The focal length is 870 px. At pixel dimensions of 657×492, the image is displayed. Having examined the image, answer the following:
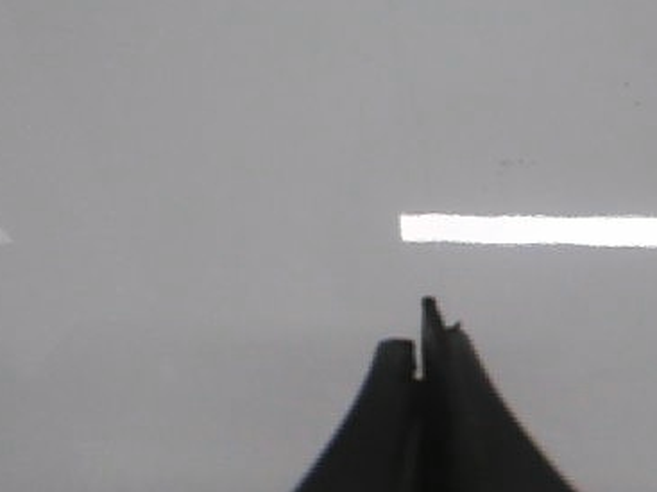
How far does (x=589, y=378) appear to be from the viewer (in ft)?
1.014

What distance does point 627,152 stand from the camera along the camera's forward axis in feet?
1.027

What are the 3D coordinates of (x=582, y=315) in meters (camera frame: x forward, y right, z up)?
(0.312, 0.091, -0.025)

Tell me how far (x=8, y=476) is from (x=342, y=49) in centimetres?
20.2

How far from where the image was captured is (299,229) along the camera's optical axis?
0.339 m

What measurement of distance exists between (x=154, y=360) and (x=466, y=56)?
0.166 m

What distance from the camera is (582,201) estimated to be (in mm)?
315

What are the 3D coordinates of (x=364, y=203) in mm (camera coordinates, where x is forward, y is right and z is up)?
(334, 14, 16)

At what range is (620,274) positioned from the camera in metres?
0.310

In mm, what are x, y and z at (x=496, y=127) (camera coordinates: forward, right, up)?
(324, 63, 44)

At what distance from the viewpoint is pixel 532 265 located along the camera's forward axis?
0.317m

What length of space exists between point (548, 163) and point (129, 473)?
193 mm

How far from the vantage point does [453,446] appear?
0.289 ft

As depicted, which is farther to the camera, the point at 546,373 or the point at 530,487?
the point at 546,373

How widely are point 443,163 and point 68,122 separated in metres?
0.151

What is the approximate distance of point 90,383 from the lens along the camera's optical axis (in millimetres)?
351

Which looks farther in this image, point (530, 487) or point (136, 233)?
point (136, 233)

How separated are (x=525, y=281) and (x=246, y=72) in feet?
0.444

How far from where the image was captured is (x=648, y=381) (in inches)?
12.01

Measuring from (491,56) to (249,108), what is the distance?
97 mm

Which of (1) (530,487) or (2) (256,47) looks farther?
(2) (256,47)
